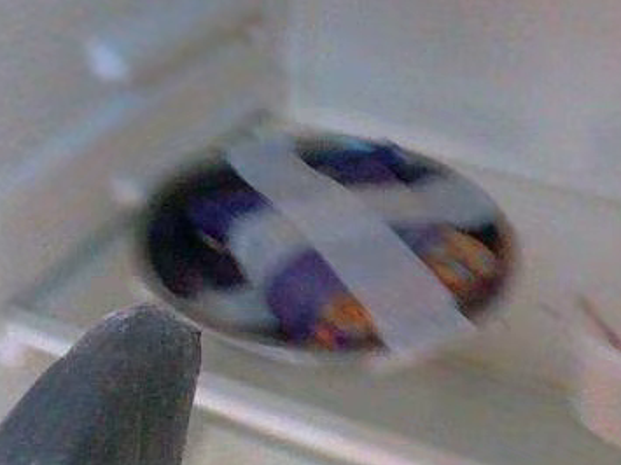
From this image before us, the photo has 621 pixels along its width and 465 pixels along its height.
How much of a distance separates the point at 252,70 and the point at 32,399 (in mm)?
368

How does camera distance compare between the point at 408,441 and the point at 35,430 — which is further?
the point at 408,441

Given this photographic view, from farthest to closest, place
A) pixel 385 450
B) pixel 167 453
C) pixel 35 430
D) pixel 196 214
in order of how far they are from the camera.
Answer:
pixel 196 214 → pixel 385 450 → pixel 167 453 → pixel 35 430

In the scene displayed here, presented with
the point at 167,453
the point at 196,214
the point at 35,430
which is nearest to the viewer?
the point at 35,430

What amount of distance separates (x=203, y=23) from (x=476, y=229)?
17.4 centimetres

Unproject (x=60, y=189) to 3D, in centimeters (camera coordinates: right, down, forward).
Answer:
(-10.3, -1.7, 30.3)

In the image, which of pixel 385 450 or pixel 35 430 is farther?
pixel 385 450

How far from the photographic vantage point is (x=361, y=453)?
0.243m

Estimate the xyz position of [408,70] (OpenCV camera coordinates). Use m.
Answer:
(0.059, -0.097, 0.431)

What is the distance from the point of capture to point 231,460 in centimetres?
49.1

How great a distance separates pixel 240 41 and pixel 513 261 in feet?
0.674

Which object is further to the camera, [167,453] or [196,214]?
[196,214]

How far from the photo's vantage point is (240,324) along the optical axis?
0.263 metres

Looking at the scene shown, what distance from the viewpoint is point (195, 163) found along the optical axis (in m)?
0.348

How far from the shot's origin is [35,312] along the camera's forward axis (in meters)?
0.294

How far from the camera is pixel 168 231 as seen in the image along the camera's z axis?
1.000ft

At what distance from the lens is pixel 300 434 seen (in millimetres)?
249

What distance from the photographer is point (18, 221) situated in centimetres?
28.7

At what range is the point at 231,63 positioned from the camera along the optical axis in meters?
0.402

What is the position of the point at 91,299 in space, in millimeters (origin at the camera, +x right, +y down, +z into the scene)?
(-92, 29, 304)

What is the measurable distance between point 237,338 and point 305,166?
4.36 inches

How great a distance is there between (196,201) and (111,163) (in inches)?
1.72

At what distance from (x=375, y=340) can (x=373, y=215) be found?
0.237 feet
